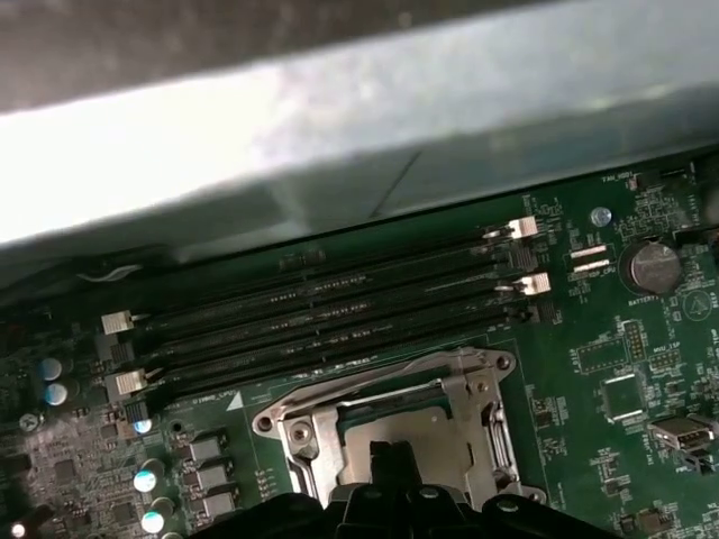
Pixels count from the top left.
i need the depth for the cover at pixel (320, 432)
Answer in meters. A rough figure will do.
The cover at pixel (320, 432) sits 0.16m from the camera.
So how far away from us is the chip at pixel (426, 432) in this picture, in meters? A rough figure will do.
Seen from the camera, the chip at pixel (426, 432) lies at a depth of 0.16m.
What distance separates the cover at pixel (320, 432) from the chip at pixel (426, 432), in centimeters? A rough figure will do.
The distance separating the cover at pixel (320, 432) and the chip at pixel (426, 432) is roughly 4cm.
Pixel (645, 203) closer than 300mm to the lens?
Yes
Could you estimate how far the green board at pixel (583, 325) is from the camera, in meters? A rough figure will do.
The camera sees the green board at pixel (583, 325) at a depth of 0.18m.
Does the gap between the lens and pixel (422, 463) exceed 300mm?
No
